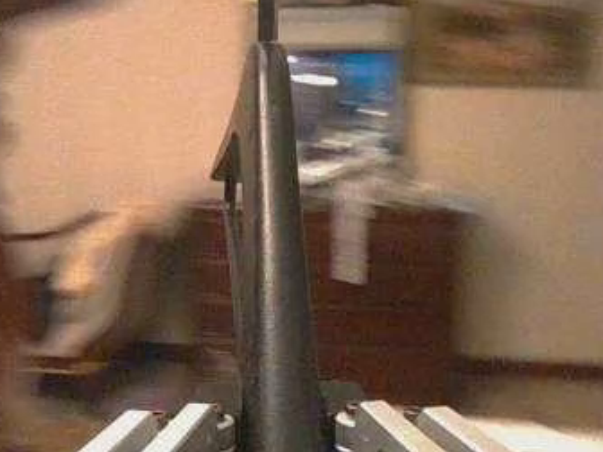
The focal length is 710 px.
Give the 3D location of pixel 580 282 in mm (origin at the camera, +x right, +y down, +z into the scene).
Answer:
(1288, 264, 3408)

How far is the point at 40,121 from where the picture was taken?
339.1cm

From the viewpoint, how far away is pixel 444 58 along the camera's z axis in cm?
325.0

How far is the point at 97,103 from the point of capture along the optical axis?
3.35 metres

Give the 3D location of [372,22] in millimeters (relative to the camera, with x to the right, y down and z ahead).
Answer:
(311, -912, 3215)

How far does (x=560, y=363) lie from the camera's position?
11.414 feet

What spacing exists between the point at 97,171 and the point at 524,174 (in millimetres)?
2015

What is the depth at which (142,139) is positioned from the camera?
3.37 metres

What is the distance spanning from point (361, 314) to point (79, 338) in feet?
3.78

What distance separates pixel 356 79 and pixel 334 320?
1.09 m

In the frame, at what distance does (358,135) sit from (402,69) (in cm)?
35.6

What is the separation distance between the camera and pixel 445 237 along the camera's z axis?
290.4cm

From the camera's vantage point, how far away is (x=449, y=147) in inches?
130.35

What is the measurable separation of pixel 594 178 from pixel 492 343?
894 millimetres

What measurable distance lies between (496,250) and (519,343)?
0.47m

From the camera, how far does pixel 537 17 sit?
3.19 metres

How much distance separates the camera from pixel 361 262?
2.92 m

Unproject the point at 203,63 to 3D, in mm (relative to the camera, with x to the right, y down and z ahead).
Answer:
(-464, -765, 3308)
